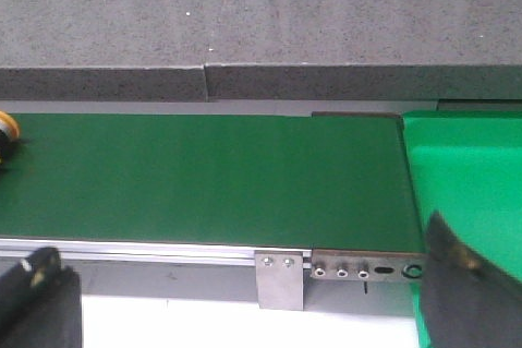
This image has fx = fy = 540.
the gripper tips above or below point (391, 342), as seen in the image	above
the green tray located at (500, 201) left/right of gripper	right
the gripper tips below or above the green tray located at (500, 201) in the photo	below
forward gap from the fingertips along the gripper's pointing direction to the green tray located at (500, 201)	0.331 metres
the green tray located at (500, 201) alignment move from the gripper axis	right 0.230 metres and down 0.153 metres
